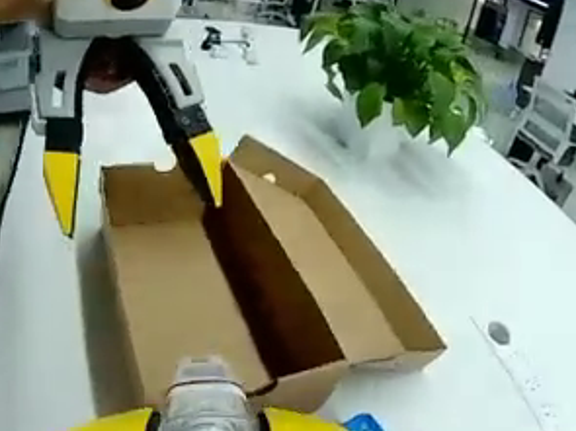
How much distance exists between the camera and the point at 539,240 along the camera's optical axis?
74.2 cm

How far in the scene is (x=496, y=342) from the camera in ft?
1.58

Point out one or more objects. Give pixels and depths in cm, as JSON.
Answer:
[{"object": "cardboard shoe box", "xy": [246, 272], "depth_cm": 43.8}]

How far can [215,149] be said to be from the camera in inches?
10.29

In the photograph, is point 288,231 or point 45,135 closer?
point 45,135

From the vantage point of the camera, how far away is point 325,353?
321mm

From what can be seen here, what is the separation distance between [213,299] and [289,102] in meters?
0.65

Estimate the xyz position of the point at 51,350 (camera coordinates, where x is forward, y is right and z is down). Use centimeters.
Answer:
(32.0, -21.5, 12.6)

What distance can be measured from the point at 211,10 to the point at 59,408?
5652 mm

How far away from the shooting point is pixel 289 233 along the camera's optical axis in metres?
0.46

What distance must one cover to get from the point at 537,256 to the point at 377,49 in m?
0.48

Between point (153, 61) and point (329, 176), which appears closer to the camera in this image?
point (153, 61)

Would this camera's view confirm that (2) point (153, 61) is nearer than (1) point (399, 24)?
Yes

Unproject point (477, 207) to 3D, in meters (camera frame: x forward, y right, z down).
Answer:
(0.770, 0.385, -0.019)

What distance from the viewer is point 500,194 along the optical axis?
0.86 meters

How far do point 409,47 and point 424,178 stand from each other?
0.27 meters

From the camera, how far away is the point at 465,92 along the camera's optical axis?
67.3 centimetres

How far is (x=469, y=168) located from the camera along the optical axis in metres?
0.92
